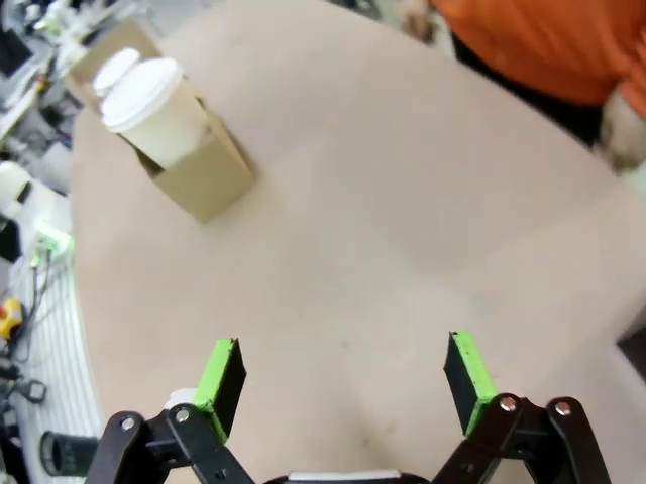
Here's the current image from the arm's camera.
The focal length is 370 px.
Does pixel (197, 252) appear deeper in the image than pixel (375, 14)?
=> No.
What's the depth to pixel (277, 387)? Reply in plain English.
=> Depth: 30.2 centimeters.
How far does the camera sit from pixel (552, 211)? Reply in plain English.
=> Looks like 28.3 centimeters.
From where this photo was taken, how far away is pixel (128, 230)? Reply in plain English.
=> 46.5 centimeters or so.
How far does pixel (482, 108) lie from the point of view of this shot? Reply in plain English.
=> Looks like 35.5 centimeters.
